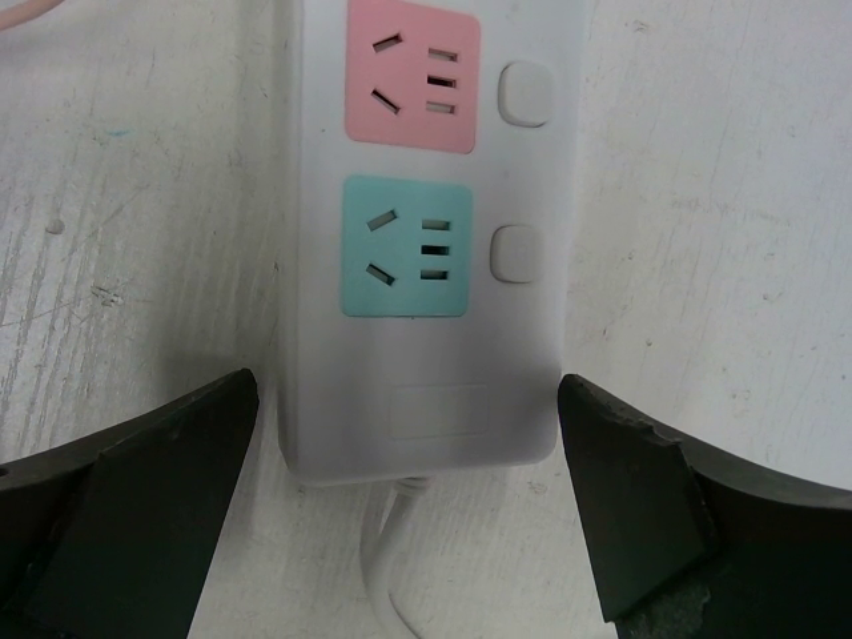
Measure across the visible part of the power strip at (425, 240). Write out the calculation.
Physical span ≈ 7.4 cm
Opposite edges: (288, 236), (566, 246)
Apparent span = √((566 - 288)² + (246 - 236)²) = 278 px
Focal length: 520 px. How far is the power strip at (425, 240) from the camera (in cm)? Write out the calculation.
Depth = focal length × physical span / apparent span = 520 × 7.4 / 278 = 13.8 cm
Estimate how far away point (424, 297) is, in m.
0.13
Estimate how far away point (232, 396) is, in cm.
13.4
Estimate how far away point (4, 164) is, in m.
0.12
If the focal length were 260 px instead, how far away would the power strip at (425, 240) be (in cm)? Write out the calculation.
Depth = focal length × physical span / apparent span = 260 × 7.4 / 278 = 6.9 cm
